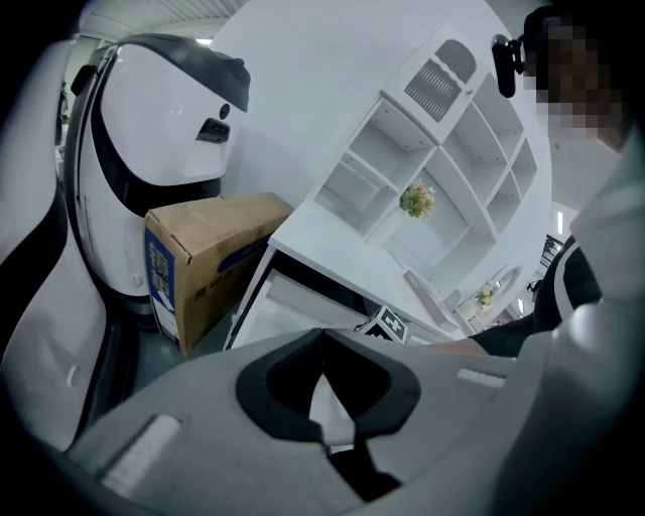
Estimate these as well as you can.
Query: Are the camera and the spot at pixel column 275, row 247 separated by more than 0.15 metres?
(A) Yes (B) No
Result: A
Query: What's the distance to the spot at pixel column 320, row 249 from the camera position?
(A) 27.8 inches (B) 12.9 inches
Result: B
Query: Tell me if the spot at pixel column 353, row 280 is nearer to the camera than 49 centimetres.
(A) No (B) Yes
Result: B
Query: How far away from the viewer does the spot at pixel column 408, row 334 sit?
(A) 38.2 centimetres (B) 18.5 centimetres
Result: A
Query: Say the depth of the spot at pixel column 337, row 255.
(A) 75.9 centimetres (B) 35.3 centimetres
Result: B
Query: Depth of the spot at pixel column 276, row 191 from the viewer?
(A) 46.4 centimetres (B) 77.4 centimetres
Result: B
